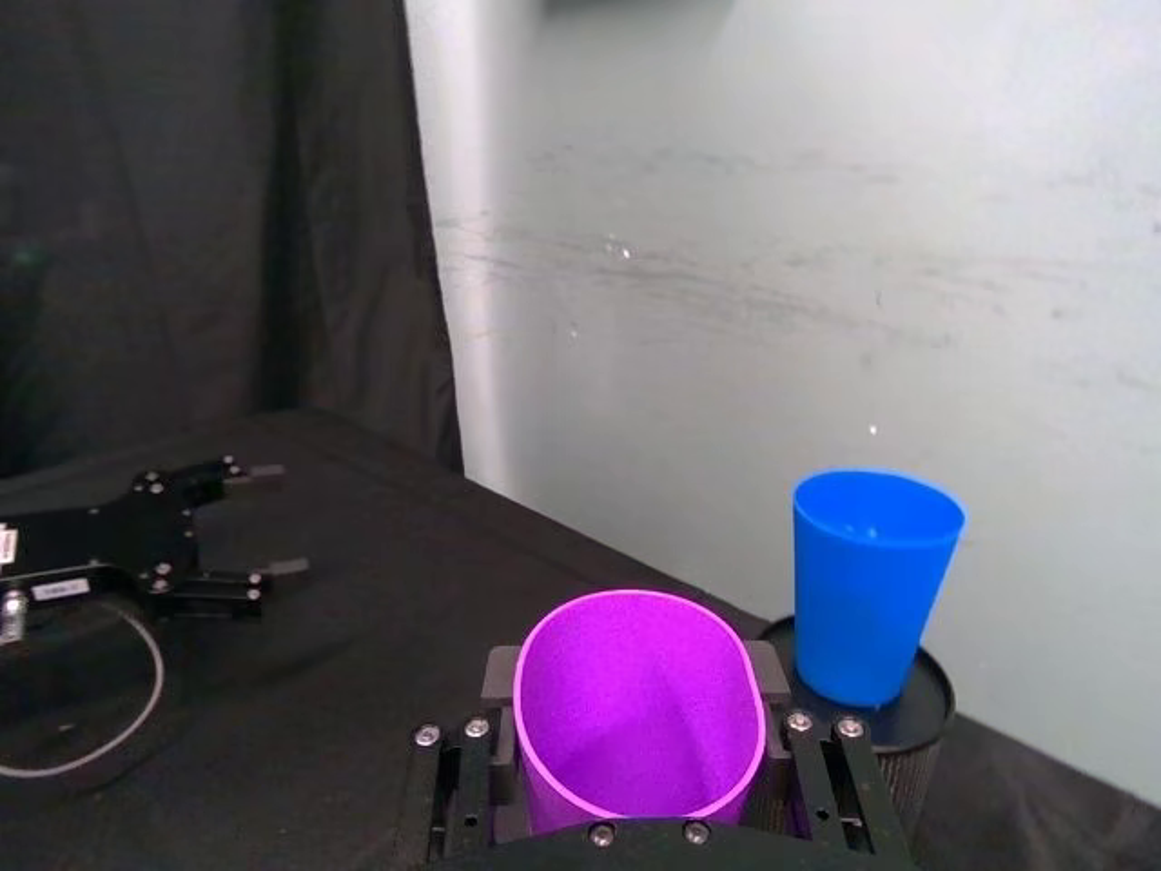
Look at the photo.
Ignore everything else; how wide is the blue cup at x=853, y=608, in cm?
Something like 5.2 cm.
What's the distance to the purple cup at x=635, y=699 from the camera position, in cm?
Depth: 17.0 cm.
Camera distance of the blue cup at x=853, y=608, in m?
It's about 0.267 m away.
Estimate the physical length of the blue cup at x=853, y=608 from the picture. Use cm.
Approximately 9.4 cm.
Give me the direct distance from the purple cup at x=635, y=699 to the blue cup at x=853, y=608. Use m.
Roughly 0.132 m in a straight line.
